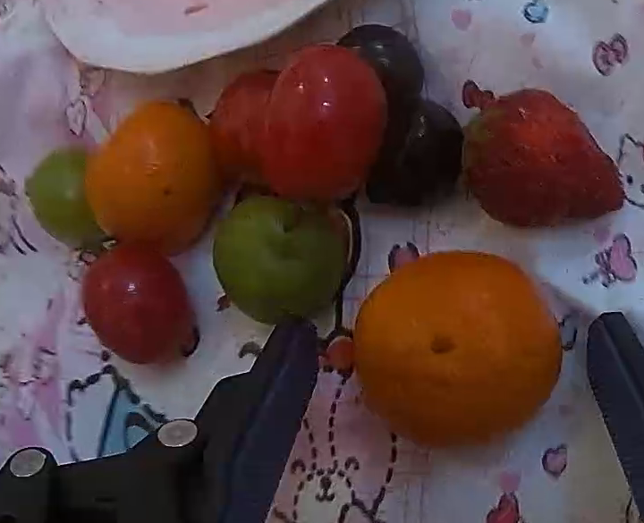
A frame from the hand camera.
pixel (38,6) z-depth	20 centimetres
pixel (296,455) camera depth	14 centimetres
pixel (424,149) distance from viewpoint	12 centimetres
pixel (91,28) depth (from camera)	17 centimetres
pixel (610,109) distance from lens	11 centimetres
